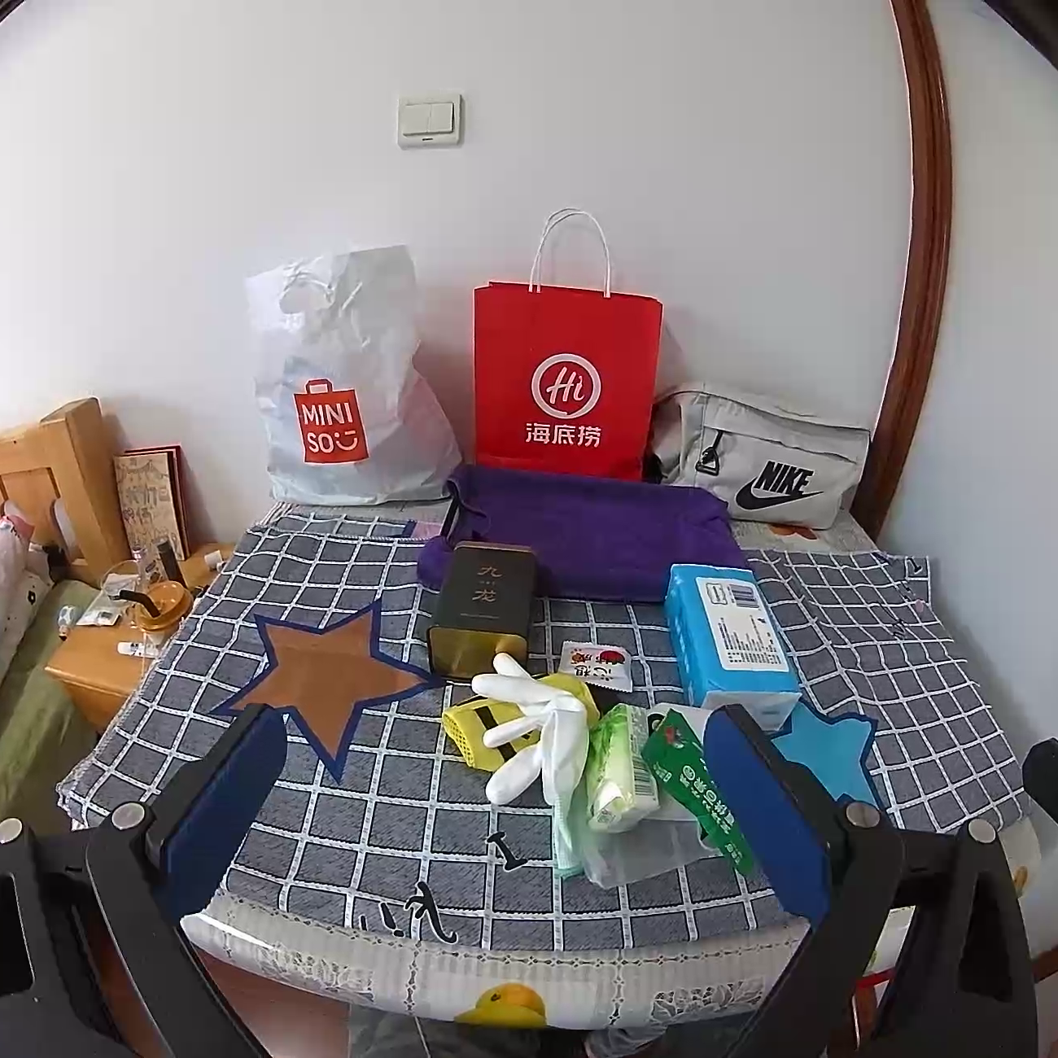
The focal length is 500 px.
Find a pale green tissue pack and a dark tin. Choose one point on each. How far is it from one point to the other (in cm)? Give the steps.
Pale green tissue pack: pixel (618, 773), depth ≈ 27.4 cm
Dark tin: pixel (485, 606), depth ≈ 39.6 cm
Offset across the image ≈ 12.2 cm
Depth offset = 39.6 - 27.4 = 12.2 cm
Total distance = sqrt(offset across the image^2 + depth offset^2) = sqrt(12.2^2 + 12.2^2) = 17.3 cm
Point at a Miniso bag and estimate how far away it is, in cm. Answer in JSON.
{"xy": [343, 391], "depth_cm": 51.0}
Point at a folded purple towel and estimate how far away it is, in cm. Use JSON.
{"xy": [585, 530], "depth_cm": 60.0}
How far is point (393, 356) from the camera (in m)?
0.503
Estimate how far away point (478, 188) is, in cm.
53.6
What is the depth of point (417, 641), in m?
0.439
